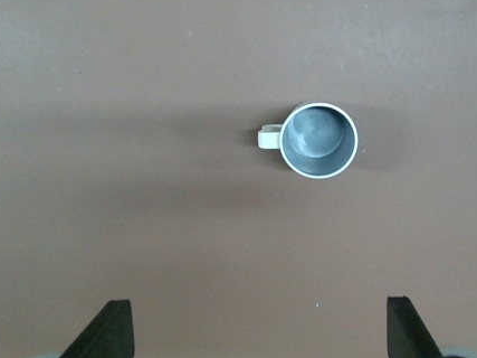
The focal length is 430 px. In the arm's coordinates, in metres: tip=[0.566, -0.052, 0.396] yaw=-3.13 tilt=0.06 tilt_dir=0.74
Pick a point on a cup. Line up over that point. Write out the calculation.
Cup: at (315, 140)
Where the gripper would land: (291, 153)
Gap right in the picture: about 0.028 m
Gap up in the picture: about 0.006 m
Picture right, in the arm's axes = (cos(yaw), sin(yaw)) = (cos(-3.13), sin(-3.13)) = (-1.000, -0.012)
Picture up, in the arm's axes = (-sin(yaw), cos(yaw)) = (0.012, -1.000)
Move = gap right * picture right + gap up * picture up = 0.028 * (-1.000, -0.012) + 0.006 * (0.012, -1.000) = (-0.028, -0.006) m
Goal = tip + move = (0.566, -0.052) + (-0.028, -0.006) = (0.538, -0.058) m
Length of the move = sqrt((-0.028)^2 + (-0.006)^2) = 0.029 m
Already lined up (within 0.02 m)? 0.029 >= 0.02, so no
